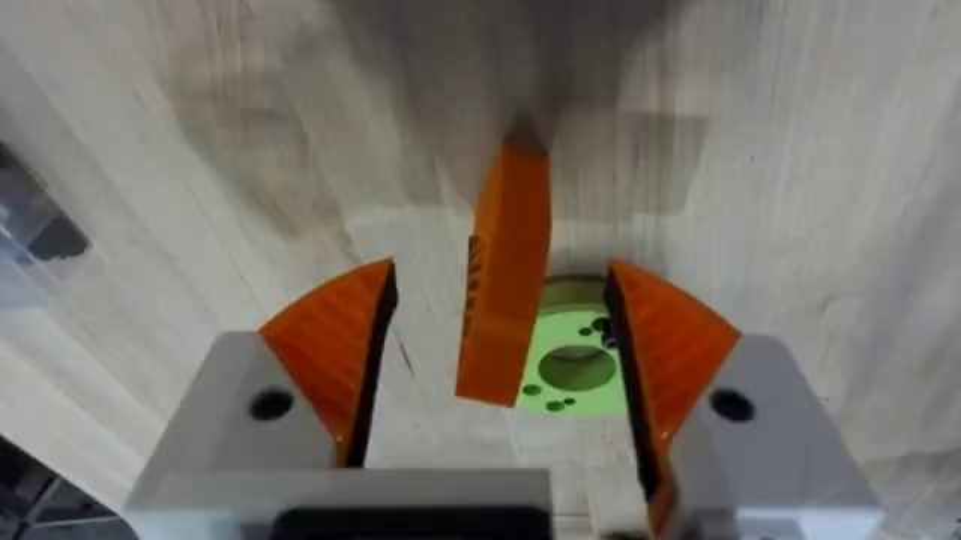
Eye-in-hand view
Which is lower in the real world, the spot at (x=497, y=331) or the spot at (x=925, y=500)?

the spot at (x=925, y=500)

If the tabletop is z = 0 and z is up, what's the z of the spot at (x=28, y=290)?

1.2in

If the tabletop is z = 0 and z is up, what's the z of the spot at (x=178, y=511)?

6.1in

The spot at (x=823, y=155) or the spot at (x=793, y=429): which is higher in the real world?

the spot at (x=793, y=429)

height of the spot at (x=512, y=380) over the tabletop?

3.4in

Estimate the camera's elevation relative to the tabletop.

7.3in

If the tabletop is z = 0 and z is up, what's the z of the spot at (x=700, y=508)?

5.9in

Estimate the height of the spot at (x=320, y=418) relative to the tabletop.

5.4in

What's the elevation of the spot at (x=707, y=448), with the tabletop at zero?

5.5in

